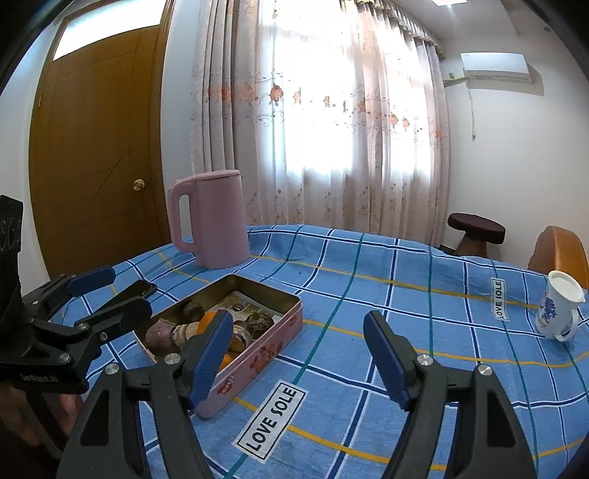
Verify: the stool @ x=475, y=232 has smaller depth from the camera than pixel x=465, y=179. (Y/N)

Y.

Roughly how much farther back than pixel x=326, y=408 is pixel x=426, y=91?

Depth difference is 50.6 in.

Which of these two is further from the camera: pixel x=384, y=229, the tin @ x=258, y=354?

I think pixel x=384, y=229.

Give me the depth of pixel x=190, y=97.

I'd estimate 30.4 in.

